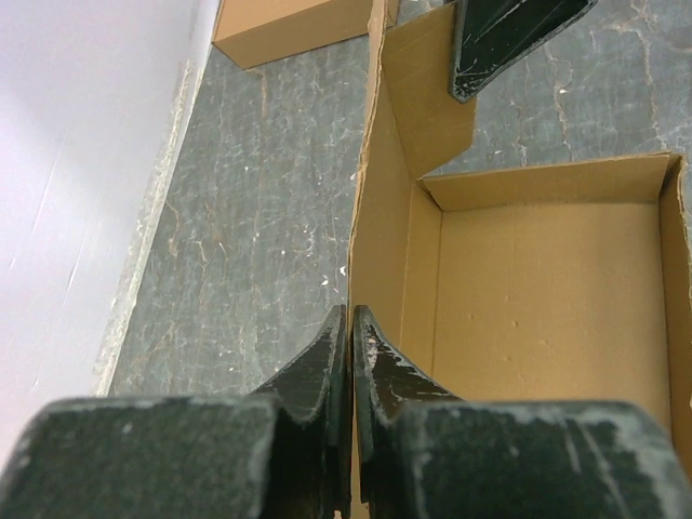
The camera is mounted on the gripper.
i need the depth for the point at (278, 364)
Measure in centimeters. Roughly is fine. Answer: Close to 47 centimeters.
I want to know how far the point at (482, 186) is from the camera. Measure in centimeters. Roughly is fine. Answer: About 36 centimeters from the camera.
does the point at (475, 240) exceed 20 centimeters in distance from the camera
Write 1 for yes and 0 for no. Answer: 1
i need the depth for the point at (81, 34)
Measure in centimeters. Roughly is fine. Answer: Depth: 56 centimeters.
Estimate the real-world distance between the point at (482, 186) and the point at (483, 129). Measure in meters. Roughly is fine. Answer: It comes to 0.10 meters.
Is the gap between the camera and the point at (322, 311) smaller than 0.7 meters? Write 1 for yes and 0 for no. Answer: 1
